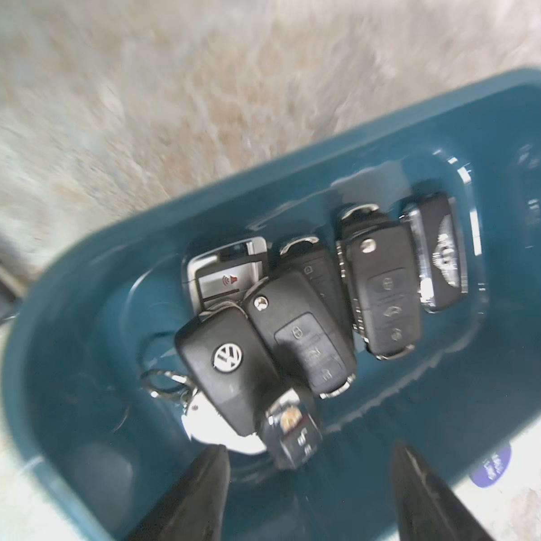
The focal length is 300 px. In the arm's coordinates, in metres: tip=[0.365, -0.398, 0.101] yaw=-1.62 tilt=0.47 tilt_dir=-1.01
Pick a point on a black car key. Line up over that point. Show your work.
Black car key: pixel (303, 336)
Spot straight below the gripper: (276, 389)
Error right in the picture ~ 0.014 m
Error up in the picture ~ 0.021 m
Picture right, in the arm's axes = (cos(yaw), sin(yaw)) = (cos(-1.62), sin(-1.62)) = (-0.049, -0.999)
Picture up, in the arm's axes = (-sin(yaw), cos(yaw)) = (0.999, -0.049)
Move = error right * picture right + error up * picture up = 0.014 * (-0.049, -0.999) + 0.021 * (0.999, -0.049) = (0.020, -0.015) m
Target = tip + move = (0.365, -0.398) + (0.020, -0.015) = (0.385, -0.413) m
Length of the move = sqrt(0.020**2 + (-0.015)**2) = 0.025 m
Lined up before the move (within 0.02 m)? 0.025 >= 0.02, so no
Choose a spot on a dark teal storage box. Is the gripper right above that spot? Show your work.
Dark teal storage box: pixel (492, 143)
Spot straight below the gripper: (276, 389)
Error right in the picture ~ 0.127 m
Error up in the picture ~ 0.104 m
Picture right, in the arm's axes = (cos(yaw), sin(yaw)) = (cos(-1.62), sin(-1.62)) = (-0.049, -0.999)
Picture up, in the arm's axes = (-sin(yaw), cos(yaw)) = (0.999, -0.049)
Move = error right * picture right + error up * picture up = 0.127 * (-0.049, -0.999) + 0.104 * (0.999, -0.049) = (0.098, -0.132) m
Target = tip + move = (0.365, -0.398) + (0.098, -0.132) = (0.463, -0.530) m
Length of the move = sqrt(0.098**2 + (-0.132)**2) = 0.164 m
Lined up (within 0.02 m)? 0.164 >= 0.02, so no
